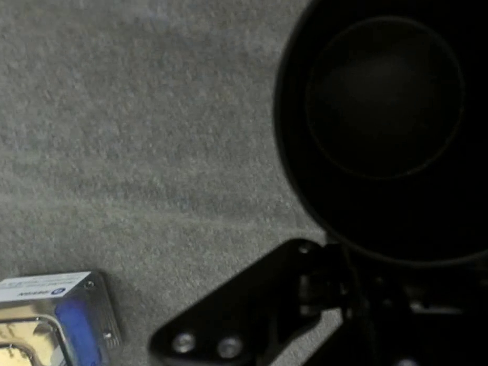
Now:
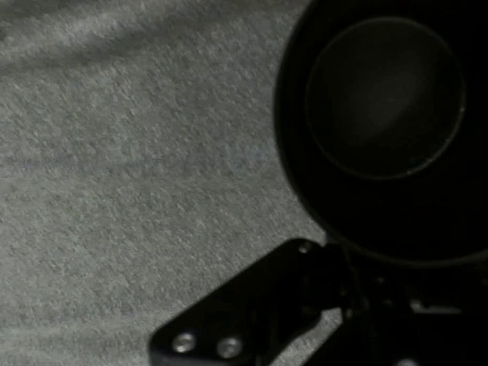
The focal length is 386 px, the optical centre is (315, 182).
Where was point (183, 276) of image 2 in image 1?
[173, 139]
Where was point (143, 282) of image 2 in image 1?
[134, 135]
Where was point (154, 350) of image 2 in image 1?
on the gripper
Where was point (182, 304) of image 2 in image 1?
[165, 164]
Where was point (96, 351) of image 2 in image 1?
[70, 188]
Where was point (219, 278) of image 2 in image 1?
[205, 150]
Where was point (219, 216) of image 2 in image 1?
[221, 94]
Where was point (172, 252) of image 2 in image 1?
[169, 115]
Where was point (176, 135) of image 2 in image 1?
[204, 7]
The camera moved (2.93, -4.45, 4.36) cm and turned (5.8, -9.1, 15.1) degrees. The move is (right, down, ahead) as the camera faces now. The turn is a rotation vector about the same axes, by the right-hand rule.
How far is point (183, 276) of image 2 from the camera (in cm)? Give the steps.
In image 1: (173, 139)
Lens distortion: small
Corrected for the turn = (173, 139) rotated by (-5.8, 9.1, -15.1) degrees = (238, 208)
Parallax in y = 208 - 276 = -68 px
Pixels from centre = 208 - 182 = 26 px
Depth = (focal length * move down - pixels from centre * move ahead) / parallax = (386 * (-4.45) - 26 * 4.36) / (-68) = (-1717.7 - 113.36) / (-68) = -1831.06 / (-68) = 26.9 cm
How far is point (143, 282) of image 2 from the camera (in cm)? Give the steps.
In image 1: (134, 135)
Lens distortion: small
Corrected for the turn = (134, 135) rotated by (-5.8, 9.1, -15.1) degrees = (203, 214)
Parallax in y = 214 - 282 = -68 px
Pixels from centre = 214 - 182 = 32 px
Depth = (focal length * move down - pixels from centre * move ahead) / parallax = (386 * (-4.45) - 32 * 4.36) / (-68) = (-1717.7 - 139.52) / (-68) = -1857.22 / (-68) = 27.3 cm
